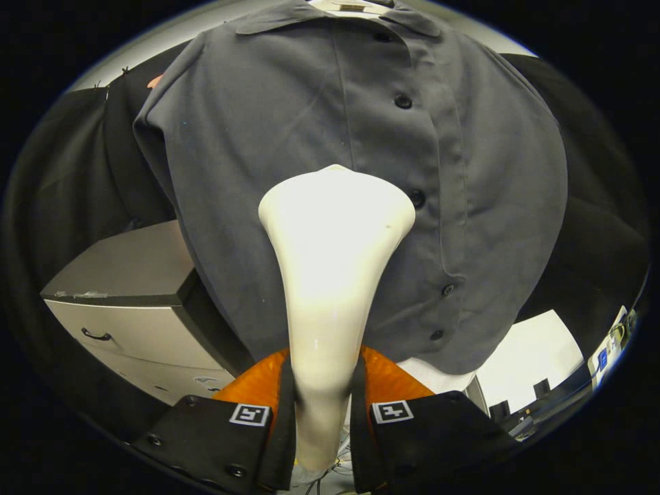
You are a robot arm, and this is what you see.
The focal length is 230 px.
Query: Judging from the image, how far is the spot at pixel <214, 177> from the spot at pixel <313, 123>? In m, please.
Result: I'd say 0.095 metres.
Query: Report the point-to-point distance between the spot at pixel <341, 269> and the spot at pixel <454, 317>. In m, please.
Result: I'd say 0.199 metres.
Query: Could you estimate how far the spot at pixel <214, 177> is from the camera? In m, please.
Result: Around 0.160 metres.
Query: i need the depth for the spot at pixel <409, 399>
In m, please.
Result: 0.070 metres or so.
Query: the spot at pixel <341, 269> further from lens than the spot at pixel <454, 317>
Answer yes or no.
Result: no
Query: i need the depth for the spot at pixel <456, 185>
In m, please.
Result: Maybe 0.174 metres.
